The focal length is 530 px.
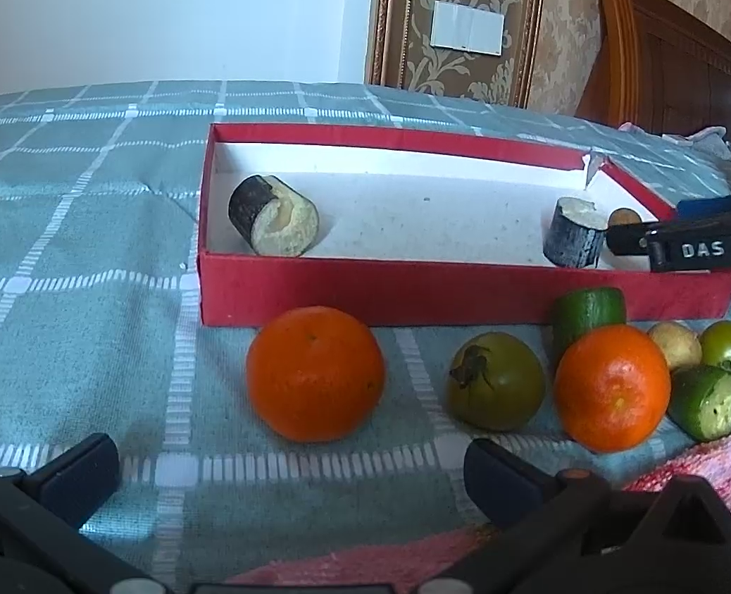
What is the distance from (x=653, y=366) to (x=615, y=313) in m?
0.040

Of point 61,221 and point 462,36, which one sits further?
point 462,36

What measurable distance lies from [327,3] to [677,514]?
0.957m

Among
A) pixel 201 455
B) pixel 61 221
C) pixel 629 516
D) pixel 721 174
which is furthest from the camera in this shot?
pixel 721 174

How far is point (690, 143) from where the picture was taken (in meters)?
1.240

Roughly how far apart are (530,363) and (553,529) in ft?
0.320

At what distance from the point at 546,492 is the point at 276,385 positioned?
3.23 inches

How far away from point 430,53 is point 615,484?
89.6 centimetres

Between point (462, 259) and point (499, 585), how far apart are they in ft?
0.750

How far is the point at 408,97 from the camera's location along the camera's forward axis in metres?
0.639

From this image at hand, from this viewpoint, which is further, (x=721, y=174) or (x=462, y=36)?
(x=462, y=36)

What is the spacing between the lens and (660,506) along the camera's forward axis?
0.262ft

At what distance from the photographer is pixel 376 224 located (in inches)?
11.79

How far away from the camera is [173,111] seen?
476mm

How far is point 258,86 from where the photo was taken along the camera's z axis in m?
0.608

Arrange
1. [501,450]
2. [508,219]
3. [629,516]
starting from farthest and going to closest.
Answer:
[508,219], [501,450], [629,516]

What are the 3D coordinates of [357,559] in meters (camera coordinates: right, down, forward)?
(0.000, 0.065, 0.120)

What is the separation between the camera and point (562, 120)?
71.1 cm

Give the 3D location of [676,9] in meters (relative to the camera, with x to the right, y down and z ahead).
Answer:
(0.946, -0.834, 1.173)

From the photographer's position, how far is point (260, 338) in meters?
0.160

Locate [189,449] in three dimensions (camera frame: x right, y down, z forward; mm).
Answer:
(-54, 48, 152)

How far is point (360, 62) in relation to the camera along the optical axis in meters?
0.860

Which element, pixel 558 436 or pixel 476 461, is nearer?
pixel 476 461
